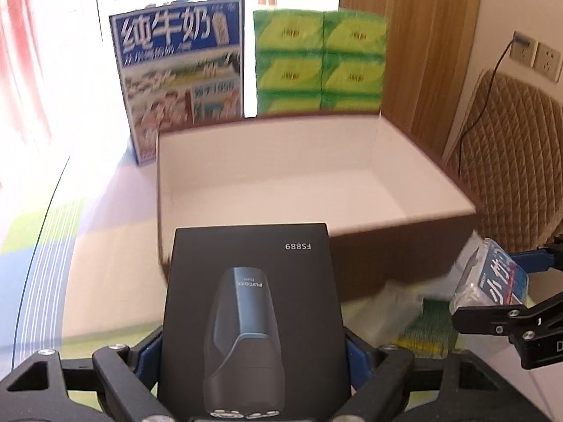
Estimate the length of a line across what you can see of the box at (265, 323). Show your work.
True size ≈ 7.4 cm
Opposite edges: (164, 324), (342, 323)
Apparent size = sqrt((342 - 164)^2 + (324 - 323)^2) = 178 px
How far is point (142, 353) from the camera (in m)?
0.111
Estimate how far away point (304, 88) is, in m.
0.565
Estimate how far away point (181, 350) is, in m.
0.124
